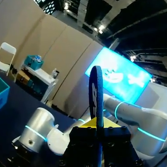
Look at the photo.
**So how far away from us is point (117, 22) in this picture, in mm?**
Somewhere near 4699 millimeters.

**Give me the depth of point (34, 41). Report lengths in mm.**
1989 millimeters.

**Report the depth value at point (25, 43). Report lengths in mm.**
Approximately 1997 millimeters.

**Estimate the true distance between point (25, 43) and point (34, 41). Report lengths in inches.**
Around 12.0 inches, point to point.

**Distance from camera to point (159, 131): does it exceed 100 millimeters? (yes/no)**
yes

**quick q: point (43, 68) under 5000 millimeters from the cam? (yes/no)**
yes

